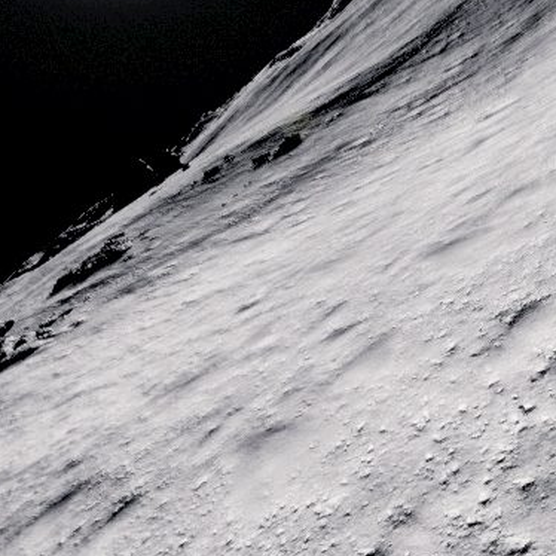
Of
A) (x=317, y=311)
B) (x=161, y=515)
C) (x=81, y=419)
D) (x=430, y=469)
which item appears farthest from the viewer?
(x=81, y=419)

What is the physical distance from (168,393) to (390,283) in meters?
5.15

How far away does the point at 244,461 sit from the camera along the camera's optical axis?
6.35 meters

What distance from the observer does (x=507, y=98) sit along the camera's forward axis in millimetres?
16396

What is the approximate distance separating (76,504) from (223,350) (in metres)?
3.55

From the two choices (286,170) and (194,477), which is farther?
(286,170)

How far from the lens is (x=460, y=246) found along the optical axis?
7641 millimetres

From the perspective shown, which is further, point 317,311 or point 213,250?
point 213,250

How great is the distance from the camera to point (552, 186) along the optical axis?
7.20m

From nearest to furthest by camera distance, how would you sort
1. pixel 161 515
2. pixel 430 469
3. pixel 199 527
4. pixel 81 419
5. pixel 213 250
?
pixel 430 469 < pixel 199 527 < pixel 161 515 < pixel 81 419 < pixel 213 250

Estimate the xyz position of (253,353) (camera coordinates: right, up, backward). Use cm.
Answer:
(-40, -134, -952)

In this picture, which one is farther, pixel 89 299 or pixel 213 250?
pixel 89 299

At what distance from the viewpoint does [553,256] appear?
18.1 ft

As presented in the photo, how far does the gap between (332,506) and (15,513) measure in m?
7.41

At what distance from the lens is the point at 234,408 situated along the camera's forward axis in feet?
25.9

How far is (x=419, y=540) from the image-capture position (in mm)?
3709

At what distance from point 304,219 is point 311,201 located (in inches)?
113

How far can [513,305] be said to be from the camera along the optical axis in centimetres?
524

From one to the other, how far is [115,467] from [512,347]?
6883 mm

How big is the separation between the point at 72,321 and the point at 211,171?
21.7m

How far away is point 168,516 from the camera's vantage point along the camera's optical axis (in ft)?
21.1

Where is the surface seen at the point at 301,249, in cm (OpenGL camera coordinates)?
(78, 98, -1493)

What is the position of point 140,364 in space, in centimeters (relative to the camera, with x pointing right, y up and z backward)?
(-347, -213, -1360)
